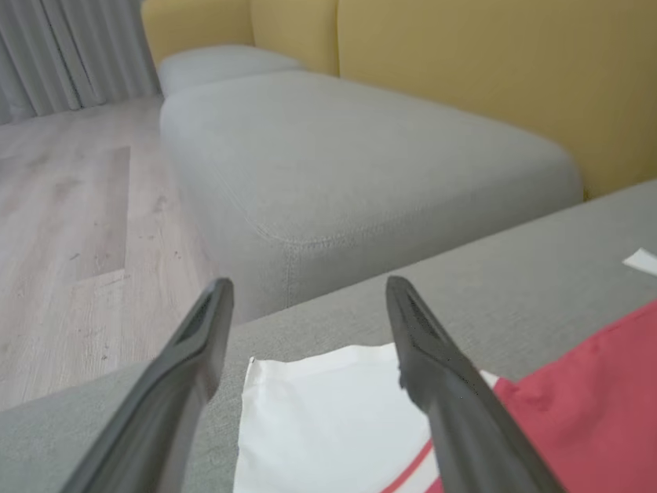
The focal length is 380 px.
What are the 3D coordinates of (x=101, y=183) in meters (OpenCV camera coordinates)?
(-0.948, -0.266, 1.546)

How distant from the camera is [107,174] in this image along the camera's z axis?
1619 mm

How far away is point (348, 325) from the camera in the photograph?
0.289 meters

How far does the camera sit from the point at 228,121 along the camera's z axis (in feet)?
2.752

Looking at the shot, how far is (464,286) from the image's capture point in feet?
1.038

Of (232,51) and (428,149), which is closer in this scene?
(428,149)

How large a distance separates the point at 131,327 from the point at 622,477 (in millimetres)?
870

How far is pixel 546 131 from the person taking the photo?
28.46 inches

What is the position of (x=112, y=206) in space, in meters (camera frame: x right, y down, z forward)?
(-0.790, -0.149, 1.356)

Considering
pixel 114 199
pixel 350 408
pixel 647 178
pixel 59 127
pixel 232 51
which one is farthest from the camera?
pixel 59 127

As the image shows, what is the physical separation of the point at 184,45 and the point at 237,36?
12.98 inches

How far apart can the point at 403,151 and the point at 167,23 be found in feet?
7.457

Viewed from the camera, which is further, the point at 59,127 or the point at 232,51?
the point at 59,127

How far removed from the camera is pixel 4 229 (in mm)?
1255

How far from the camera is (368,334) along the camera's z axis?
0.277 meters

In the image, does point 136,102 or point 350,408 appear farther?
point 136,102

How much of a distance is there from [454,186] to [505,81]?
1.262 feet

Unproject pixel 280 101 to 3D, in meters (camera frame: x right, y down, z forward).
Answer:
(-0.115, -0.346, 0.917)

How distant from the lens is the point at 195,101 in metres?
1.052

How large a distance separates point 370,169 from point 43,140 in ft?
8.091

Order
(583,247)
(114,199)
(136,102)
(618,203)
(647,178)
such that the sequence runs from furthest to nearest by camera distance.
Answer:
(136,102)
(114,199)
(647,178)
(618,203)
(583,247)

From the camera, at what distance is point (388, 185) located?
0.528 m

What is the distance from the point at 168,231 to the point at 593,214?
1.087 meters
